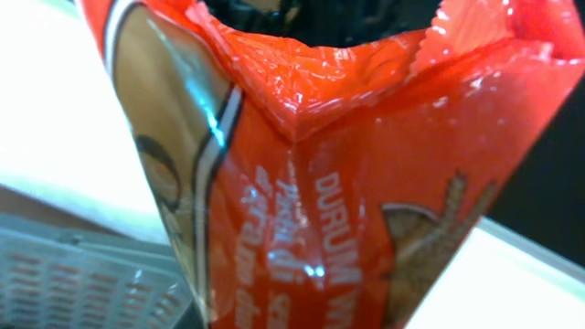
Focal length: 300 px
camera to pixel x=543, y=254 distance pls
Reply in plain English.
Answer: Depth: 22.3 inches.
Length of the straight line joining pixel x=24, y=135 and pixel x=18, y=160? Reply in plain English.
Answer: Best guess: 2.4 inches.
How far away does pixel x=18, y=160 sit from the point where this was shot? Reply in plain English.
Answer: 19.1 inches.
Depth reading at pixel x=24, y=135? Reply in plain English.
Answer: That's 17.8 inches.
Distance from pixel x=543, y=254 to pixel x=483, y=287? Reply in plain English.
Answer: My estimate is 5.1 inches.
Of pixel x=45, y=55 and pixel x=549, y=308, which sits deeper in the scene? Reply in plain English.
Answer: I'd go with pixel x=549, y=308.
